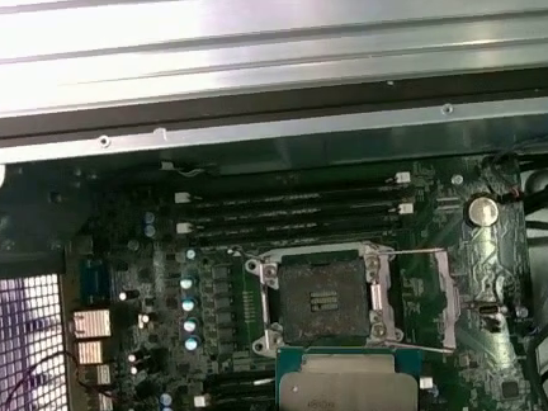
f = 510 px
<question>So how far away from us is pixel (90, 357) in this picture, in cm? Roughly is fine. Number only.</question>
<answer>33</answer>
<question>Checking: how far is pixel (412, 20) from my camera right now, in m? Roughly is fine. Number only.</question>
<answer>0.37</answer>
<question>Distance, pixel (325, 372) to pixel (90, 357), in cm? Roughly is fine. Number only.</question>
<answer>22</answer>
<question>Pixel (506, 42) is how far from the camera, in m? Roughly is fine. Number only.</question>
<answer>0.36</answer>
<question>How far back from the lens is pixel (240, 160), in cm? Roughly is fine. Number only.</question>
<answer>32</answer>
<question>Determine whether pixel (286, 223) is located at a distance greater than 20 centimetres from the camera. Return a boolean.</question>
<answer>true</answer>
